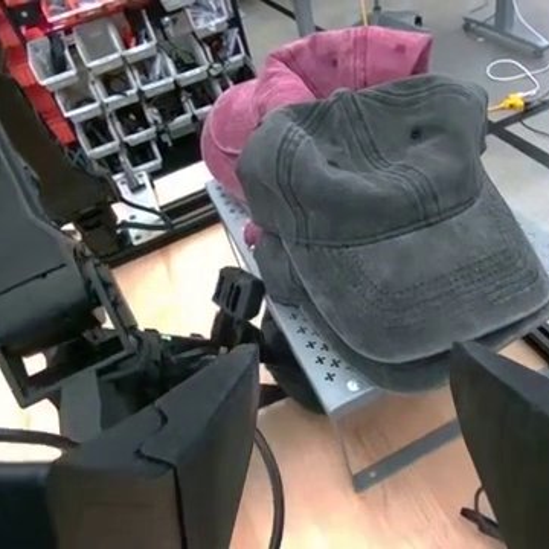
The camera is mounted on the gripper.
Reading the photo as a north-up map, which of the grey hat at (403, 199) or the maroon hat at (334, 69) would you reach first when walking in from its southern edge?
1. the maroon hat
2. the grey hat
2
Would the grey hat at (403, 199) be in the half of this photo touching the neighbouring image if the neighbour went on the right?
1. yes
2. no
1
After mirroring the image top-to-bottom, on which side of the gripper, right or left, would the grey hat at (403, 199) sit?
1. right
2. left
1
